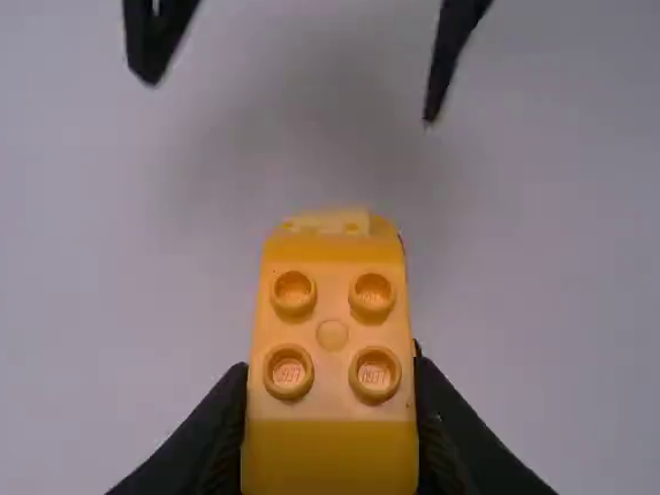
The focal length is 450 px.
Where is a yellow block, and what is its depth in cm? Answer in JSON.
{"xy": [334, 336], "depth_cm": 9.0}
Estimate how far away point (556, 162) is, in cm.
24.3
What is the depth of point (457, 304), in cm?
19.9
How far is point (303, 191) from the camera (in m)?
0.241
